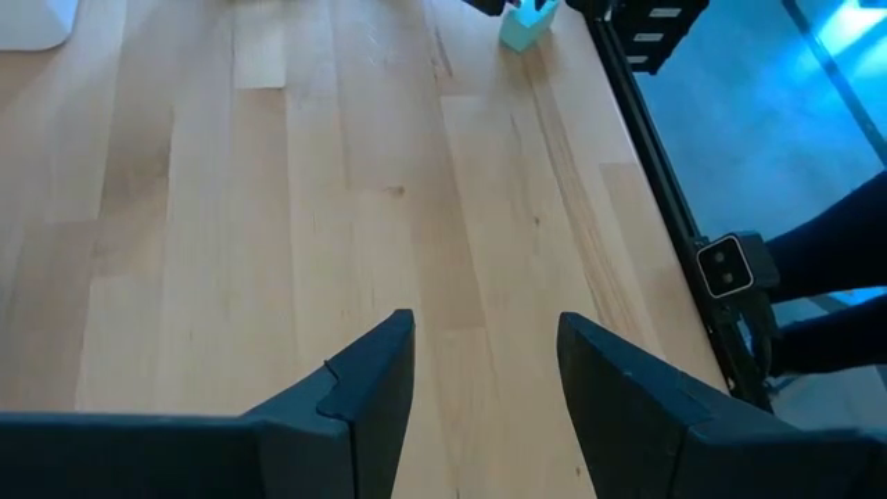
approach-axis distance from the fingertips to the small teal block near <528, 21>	413 mm
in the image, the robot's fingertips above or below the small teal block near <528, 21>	below
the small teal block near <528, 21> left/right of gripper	right
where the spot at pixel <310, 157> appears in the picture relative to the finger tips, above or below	above
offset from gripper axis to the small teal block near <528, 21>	right 71 mm, up 124 mm
